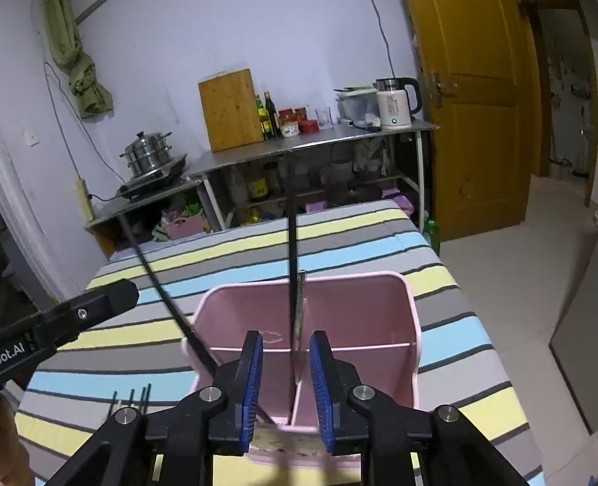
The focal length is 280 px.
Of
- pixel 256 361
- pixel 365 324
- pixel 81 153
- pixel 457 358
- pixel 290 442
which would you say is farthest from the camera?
pixel 81 153

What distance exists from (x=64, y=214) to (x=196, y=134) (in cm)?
89.6

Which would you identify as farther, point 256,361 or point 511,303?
point 511,303

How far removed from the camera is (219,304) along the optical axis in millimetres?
213

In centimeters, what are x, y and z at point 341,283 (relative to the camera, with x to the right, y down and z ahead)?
(3.0, 2.8, 19.6)

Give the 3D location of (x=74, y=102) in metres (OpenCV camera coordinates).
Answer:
(-1.346, -0.922, 1.141)

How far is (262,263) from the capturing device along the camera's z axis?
0.490m

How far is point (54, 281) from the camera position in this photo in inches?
39.95

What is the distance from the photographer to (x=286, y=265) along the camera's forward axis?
0.470 metres

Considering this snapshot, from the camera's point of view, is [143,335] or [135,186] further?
[135,186]

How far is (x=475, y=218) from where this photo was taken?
151.5cm

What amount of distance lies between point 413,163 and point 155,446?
1606mm

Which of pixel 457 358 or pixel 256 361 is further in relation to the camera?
pixel 457 358

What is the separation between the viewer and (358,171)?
1.549 meters

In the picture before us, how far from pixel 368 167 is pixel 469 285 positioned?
2.792ft

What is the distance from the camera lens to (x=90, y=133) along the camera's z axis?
1.307 m

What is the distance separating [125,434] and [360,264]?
40.7cm

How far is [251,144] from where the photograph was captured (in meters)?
1.492

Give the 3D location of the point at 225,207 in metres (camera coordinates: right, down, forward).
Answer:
(-0.383, -0.192, 1.428)

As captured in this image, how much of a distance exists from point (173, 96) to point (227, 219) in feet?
2.809

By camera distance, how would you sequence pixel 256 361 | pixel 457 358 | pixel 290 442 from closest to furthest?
pixel 256 361, pixel 290 442, pixel 457 358

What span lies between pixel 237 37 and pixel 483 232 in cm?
192.5

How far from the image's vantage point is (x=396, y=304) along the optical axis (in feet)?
0.611
